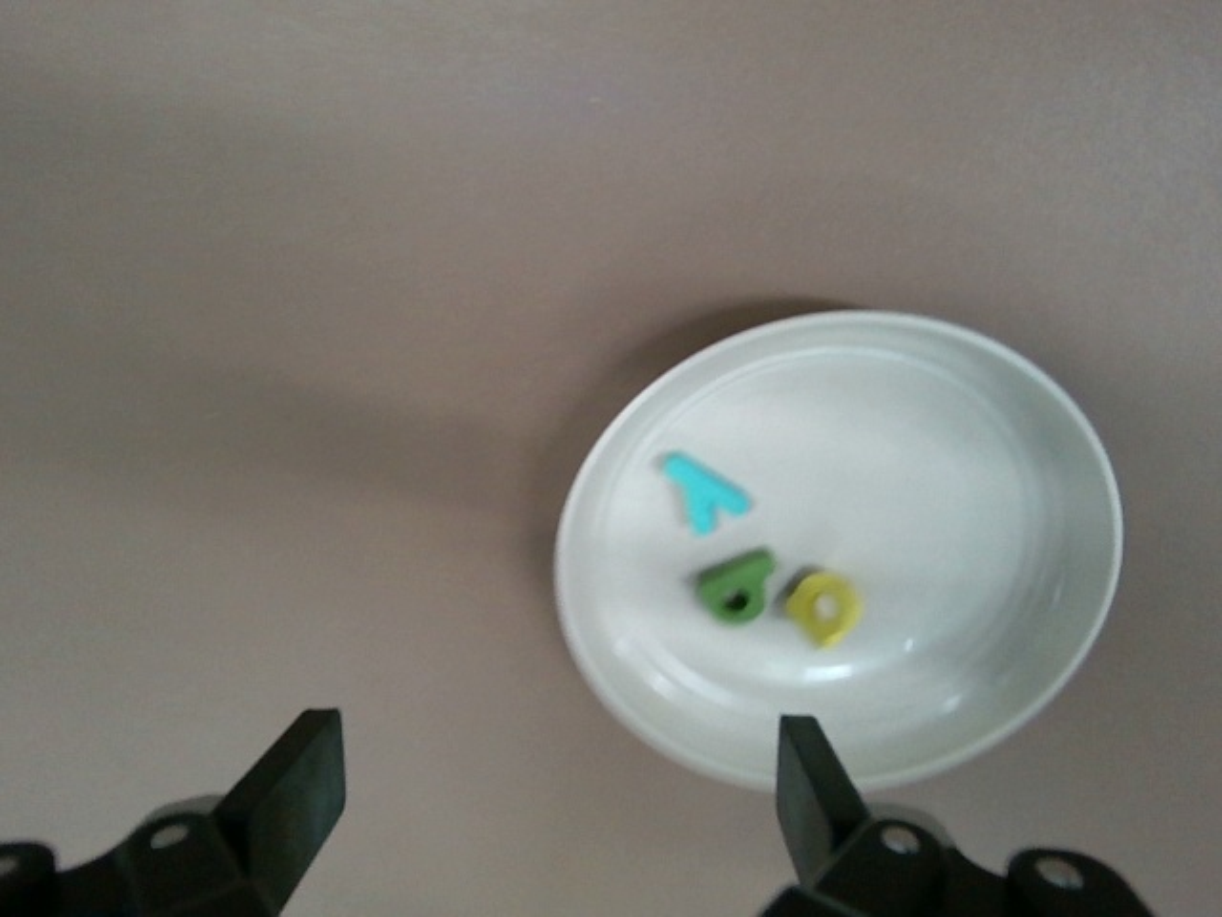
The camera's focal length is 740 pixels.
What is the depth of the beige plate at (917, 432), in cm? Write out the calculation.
Physical size ≈ 19.7 cm
Opposite edges: (556, 551), (1121, 551)
Size in the image = 1121 − 556 = 565 px
Depth = focal length × physical size ÷ size in the image = 740 × 19.7 ÷ 565 = 25.8 cm
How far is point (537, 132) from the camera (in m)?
0.240
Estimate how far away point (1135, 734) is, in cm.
31.2
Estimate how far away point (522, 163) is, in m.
0.244
